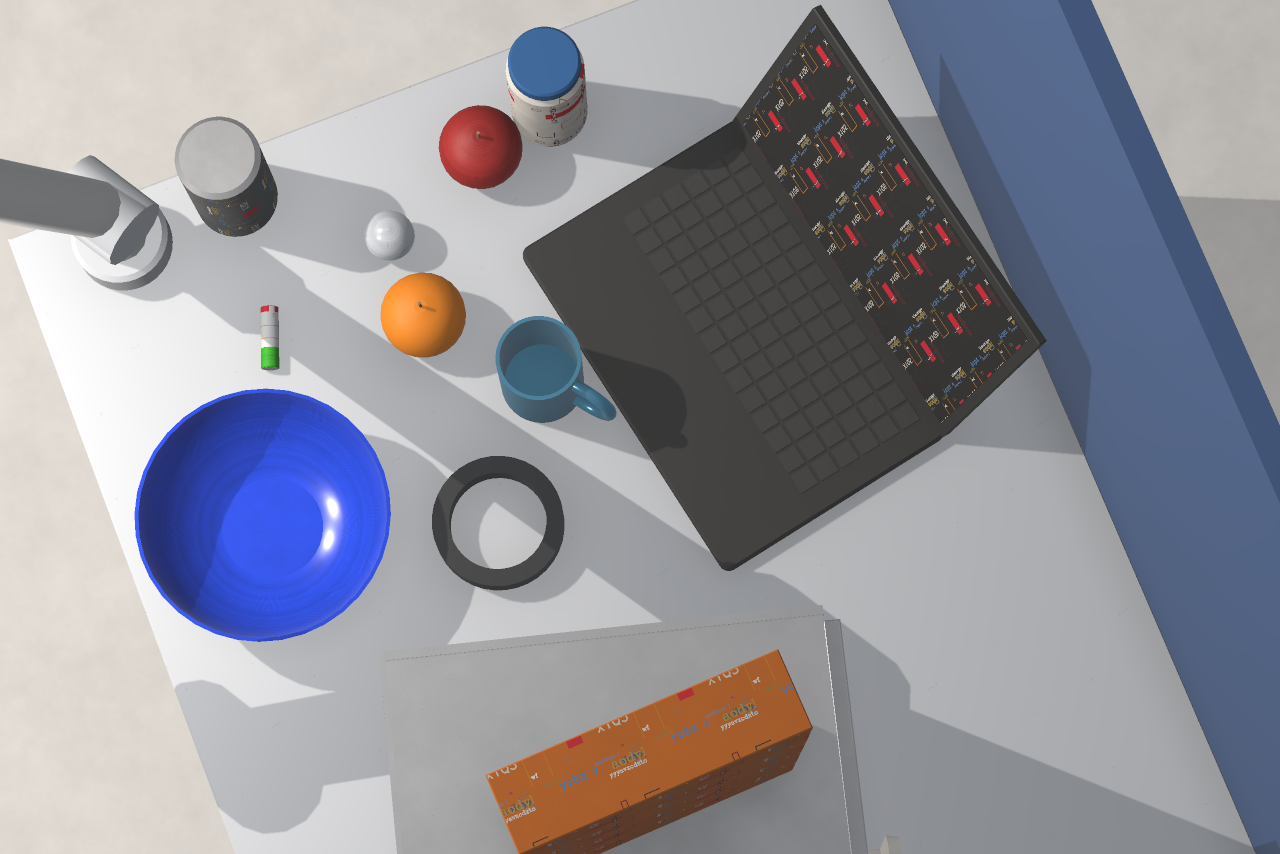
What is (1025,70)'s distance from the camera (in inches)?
87.43

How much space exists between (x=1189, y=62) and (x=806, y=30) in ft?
3.86

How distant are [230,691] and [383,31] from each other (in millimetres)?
1198

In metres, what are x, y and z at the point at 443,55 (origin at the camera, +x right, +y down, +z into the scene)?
(-0.215, -0.406, 3.498)

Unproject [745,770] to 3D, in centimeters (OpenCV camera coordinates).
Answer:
(6.4, 20.9, 195.2)

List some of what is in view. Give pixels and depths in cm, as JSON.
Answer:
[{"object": "mug", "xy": [545, 372], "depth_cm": 253.5}, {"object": "battery", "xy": [269, 337], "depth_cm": 253.1}]

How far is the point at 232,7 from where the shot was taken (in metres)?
3.51

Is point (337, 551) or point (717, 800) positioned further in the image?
point (337, 551)

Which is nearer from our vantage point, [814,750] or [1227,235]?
[814,750]

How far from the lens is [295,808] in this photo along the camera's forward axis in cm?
247.4

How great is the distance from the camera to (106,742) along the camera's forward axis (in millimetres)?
3357

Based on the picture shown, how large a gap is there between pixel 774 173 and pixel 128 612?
1.13 metres

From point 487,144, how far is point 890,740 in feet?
1.84

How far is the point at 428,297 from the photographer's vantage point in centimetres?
248.9

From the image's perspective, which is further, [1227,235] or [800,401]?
[1227,235]

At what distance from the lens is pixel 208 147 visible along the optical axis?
2449 millimetres

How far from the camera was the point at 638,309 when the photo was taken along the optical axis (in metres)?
2.54

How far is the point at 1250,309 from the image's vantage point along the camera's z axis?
344.0 centimetres
